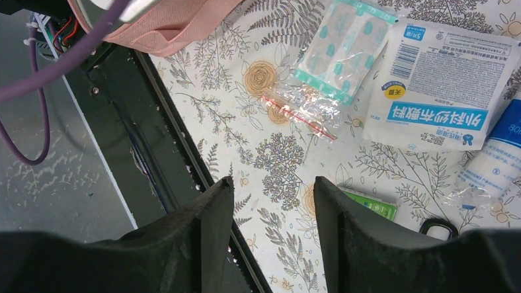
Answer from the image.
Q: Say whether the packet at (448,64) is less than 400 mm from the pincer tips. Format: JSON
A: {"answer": true}
